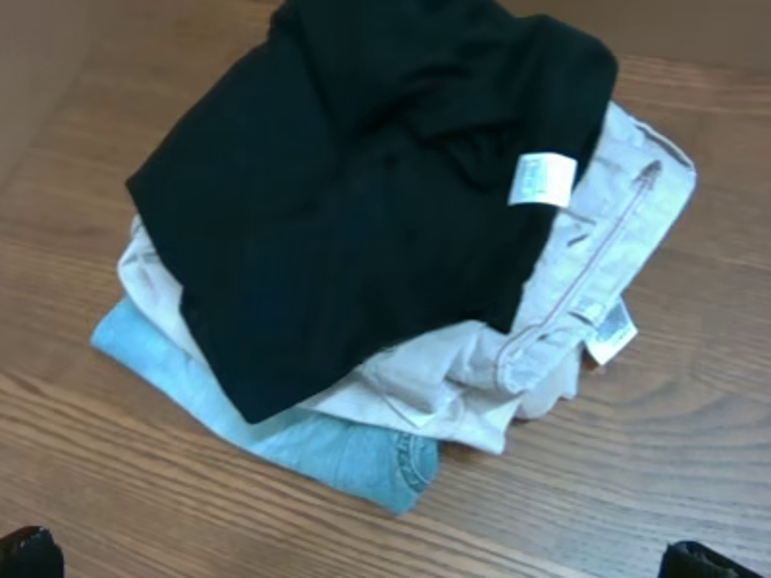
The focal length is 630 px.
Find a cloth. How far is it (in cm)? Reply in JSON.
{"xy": [376, 463], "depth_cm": 32.6}
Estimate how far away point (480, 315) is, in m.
0.306
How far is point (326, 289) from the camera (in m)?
0.304
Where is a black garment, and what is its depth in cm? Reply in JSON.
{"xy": [344, 237], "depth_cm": 30.9}
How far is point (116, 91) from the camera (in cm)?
52.6
